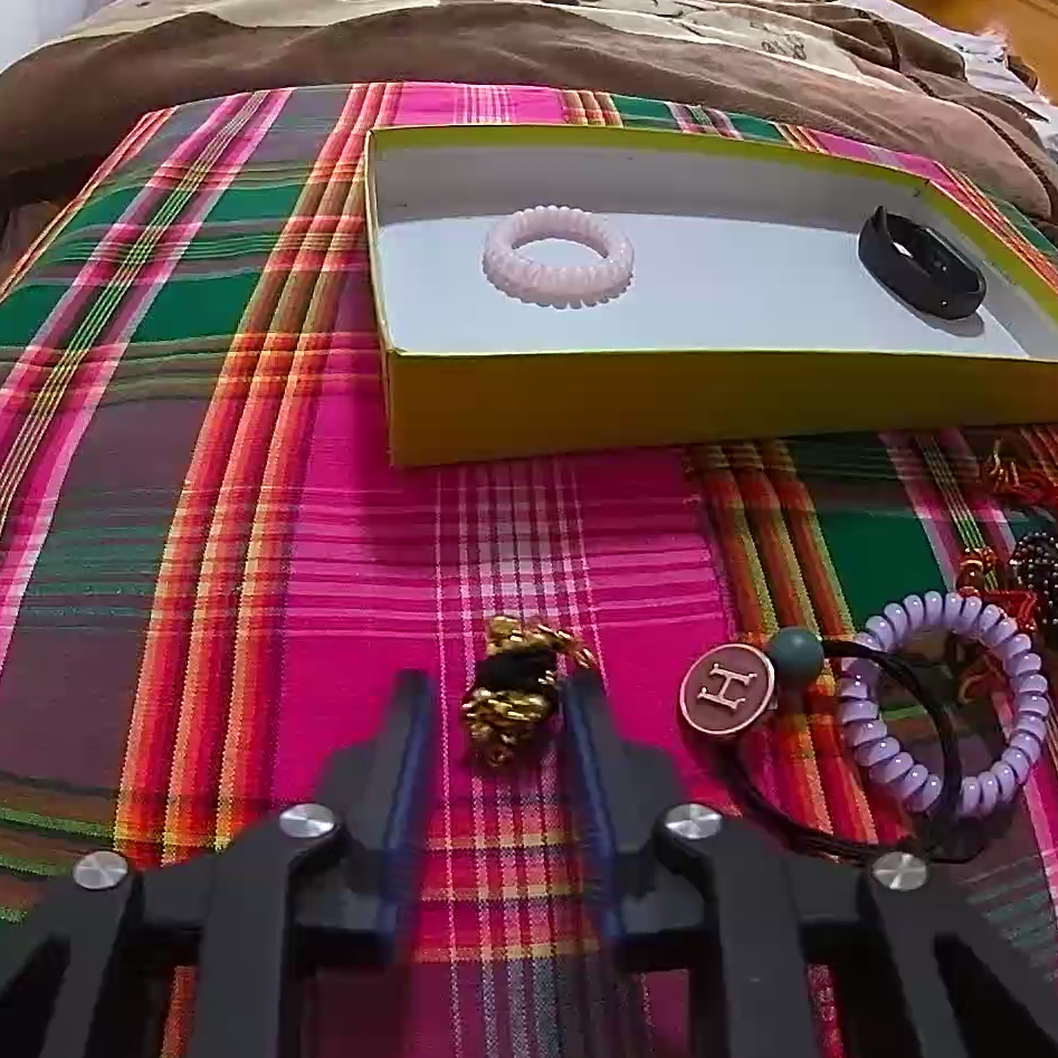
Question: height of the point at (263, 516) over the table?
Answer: 0.0 inches

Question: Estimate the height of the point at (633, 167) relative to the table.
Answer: 0.7 inches

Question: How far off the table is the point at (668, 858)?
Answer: 1.6 inches

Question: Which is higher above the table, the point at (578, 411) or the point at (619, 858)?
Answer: the point at (619, 858)

